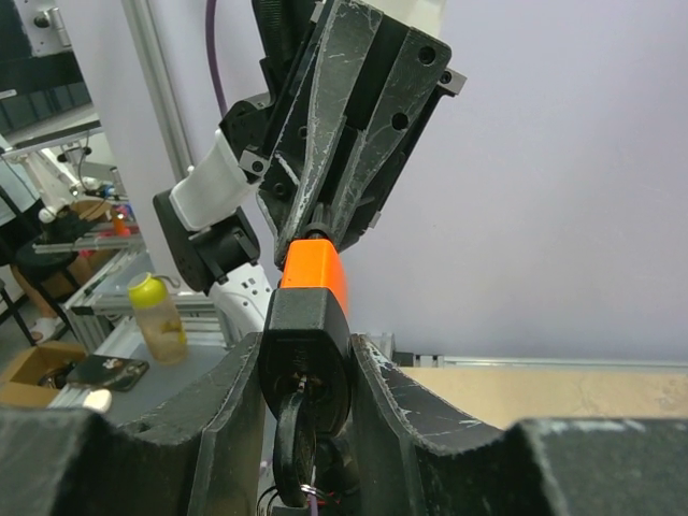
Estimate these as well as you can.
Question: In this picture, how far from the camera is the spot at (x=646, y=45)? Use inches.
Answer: 22.7in

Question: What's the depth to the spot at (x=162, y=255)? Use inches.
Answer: 42.0in

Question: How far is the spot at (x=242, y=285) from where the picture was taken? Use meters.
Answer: 0.551m

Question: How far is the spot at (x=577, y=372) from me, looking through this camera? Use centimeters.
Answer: 74.0cm

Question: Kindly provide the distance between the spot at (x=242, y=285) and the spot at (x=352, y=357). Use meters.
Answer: 0.446m

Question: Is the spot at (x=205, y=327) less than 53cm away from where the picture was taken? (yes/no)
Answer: No

